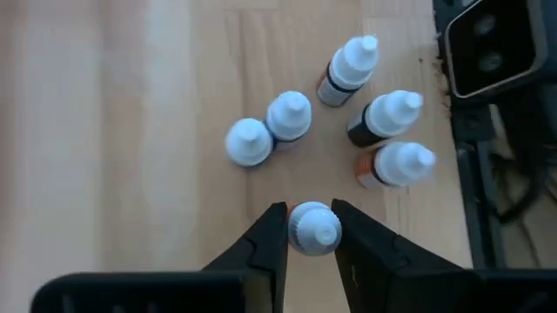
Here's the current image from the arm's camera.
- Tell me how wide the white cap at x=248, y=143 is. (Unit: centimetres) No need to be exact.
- Probably around 2 centimetres.
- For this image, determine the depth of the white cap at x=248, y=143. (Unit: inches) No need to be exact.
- Roughly 4 inches from the viewpoint.
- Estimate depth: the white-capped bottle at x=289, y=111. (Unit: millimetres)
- 99 millimetres.
